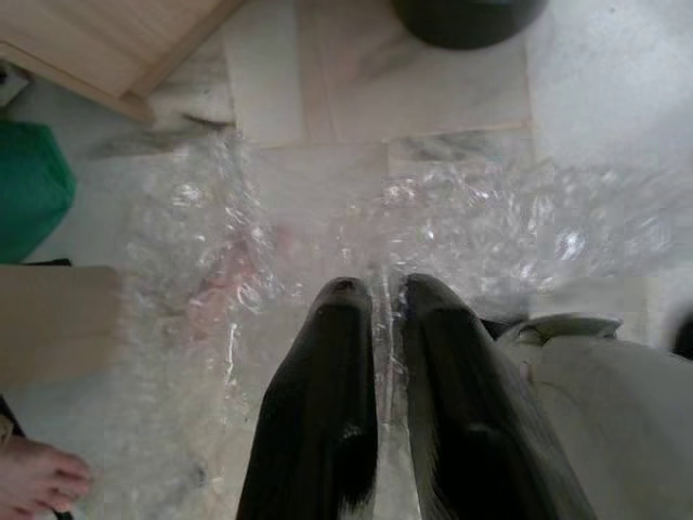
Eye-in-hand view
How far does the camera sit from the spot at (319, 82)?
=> approximately 67.2 cm
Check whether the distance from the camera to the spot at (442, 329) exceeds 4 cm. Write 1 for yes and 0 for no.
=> 1
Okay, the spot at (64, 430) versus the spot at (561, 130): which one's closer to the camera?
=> the spot at (561, 130)
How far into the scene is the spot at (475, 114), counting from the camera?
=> approximately 61.5 cm
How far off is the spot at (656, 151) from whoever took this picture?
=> approximately 56.5 cm
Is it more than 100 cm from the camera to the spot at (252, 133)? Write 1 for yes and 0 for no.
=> 0
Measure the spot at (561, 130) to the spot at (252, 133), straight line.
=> approximately 45.3 cm
